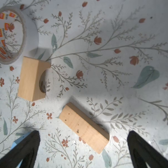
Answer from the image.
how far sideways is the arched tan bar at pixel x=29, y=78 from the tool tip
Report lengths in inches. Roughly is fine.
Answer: 3 inches left.
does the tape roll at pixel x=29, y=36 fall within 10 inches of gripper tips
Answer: Yes.
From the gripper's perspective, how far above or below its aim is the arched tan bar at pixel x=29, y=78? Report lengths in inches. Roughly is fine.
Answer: 1 inch up.
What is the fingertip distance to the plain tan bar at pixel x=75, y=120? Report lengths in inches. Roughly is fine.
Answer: 2 inches.
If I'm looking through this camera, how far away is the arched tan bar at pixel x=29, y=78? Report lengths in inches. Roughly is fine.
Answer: 5 inches.
